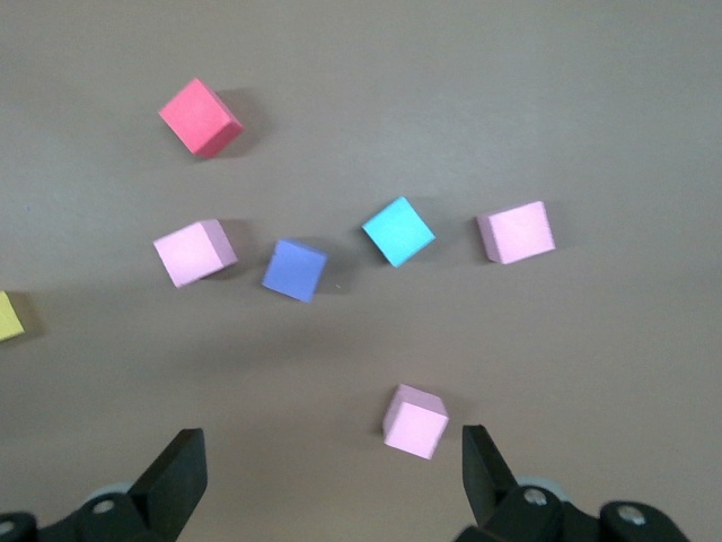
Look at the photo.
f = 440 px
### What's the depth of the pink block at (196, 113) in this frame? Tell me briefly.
Somewhere near 486 mm.

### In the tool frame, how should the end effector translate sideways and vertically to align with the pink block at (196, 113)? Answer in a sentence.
Shift 172 mm left and 199 mm up.

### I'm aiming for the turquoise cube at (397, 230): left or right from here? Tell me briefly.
Should be right.

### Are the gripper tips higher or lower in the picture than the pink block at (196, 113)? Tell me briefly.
The gripper tips are lower in the picture.

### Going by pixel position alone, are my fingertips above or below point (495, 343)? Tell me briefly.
In the photo, the fingertips are below point (495, 343).

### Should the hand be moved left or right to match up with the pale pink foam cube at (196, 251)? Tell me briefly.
left

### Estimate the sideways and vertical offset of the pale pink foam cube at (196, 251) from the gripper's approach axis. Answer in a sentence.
Shift 180 mm left and 45 mm up.

